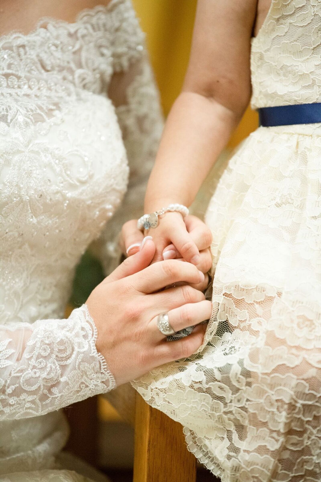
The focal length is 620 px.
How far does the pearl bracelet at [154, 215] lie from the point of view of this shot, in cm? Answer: About 59.0 cm.
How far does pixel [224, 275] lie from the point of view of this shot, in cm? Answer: About 51.7 cm.
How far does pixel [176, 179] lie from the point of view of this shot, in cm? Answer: About 62.0 cm.
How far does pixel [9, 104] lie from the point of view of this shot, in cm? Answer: About 58.7 cm.
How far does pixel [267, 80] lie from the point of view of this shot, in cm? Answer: About 59.1 cm.
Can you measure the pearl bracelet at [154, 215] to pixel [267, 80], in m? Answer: Just about 0.167 m.
